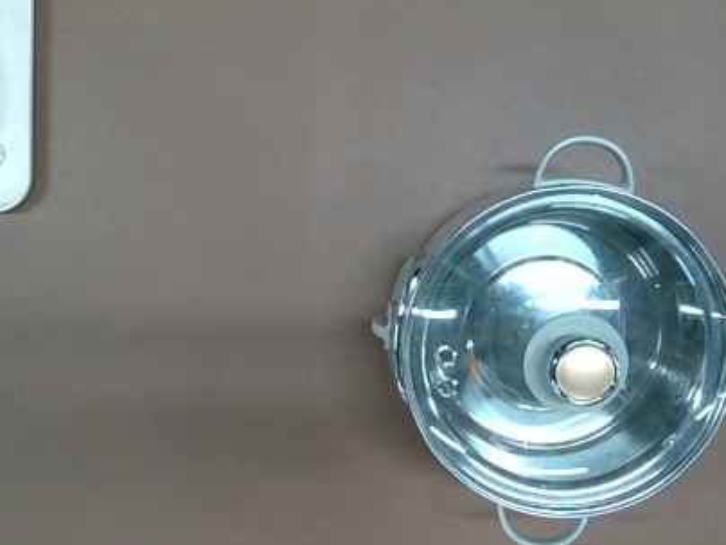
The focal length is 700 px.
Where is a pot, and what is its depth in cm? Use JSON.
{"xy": [556, 330], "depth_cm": 46.1}
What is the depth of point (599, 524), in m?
0.649
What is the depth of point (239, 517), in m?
0.657
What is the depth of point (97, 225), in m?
0.626
